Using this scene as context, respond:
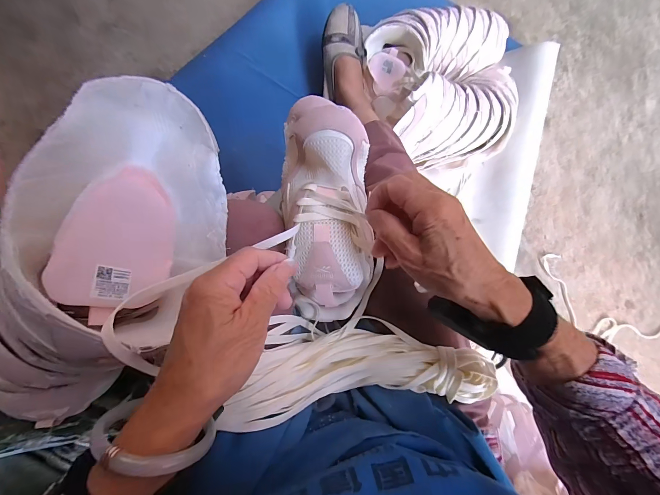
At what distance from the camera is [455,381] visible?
0.993 ft

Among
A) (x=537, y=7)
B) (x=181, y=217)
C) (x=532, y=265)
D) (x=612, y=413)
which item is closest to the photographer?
(x=612, y=413)

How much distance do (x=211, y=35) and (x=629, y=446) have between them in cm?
88.9

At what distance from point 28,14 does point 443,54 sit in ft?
2.890

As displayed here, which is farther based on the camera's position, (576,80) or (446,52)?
(576,80)

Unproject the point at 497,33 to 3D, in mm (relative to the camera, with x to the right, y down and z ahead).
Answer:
(363, -463, 651)

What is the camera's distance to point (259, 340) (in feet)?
0.640

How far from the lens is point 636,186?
91.5 centimetres

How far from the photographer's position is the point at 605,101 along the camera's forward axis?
924 mm

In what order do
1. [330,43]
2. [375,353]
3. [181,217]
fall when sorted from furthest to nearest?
[330,43]
[375,353]
[181,217]

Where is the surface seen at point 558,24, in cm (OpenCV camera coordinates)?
(67.8, -66.2, 89.1)

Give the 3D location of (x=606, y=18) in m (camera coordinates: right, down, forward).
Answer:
(0.862, -0.716, 0.937)

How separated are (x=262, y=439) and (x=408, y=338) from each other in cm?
17.3

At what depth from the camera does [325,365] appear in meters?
0.312

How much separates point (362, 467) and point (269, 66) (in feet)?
2.300

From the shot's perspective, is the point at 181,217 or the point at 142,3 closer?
the point at 181,217

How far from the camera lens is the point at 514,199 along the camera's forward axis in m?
0.731

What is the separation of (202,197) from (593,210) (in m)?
1.062

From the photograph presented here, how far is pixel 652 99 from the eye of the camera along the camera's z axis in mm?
959

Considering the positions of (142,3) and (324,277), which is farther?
(142,3)

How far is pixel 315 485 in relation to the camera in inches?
8.81

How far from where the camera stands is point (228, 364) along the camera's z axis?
17.8 centimetres

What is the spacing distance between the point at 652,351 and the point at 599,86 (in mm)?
815
